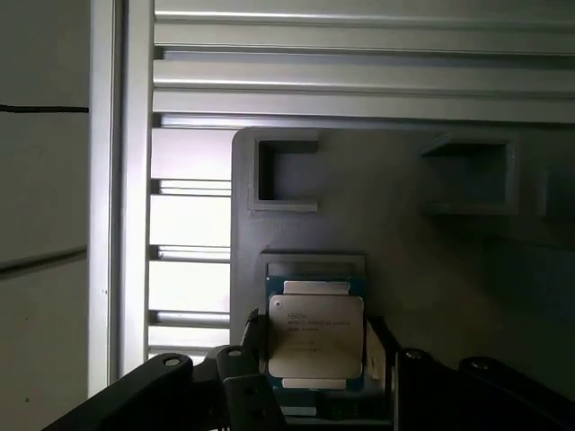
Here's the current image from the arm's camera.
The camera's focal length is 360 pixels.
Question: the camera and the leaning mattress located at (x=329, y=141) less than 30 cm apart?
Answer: Not in view

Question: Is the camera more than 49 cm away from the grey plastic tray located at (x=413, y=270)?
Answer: No

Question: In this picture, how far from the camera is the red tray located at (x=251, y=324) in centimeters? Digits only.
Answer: Can't see any red tray

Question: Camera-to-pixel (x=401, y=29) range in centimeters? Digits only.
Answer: 20.6

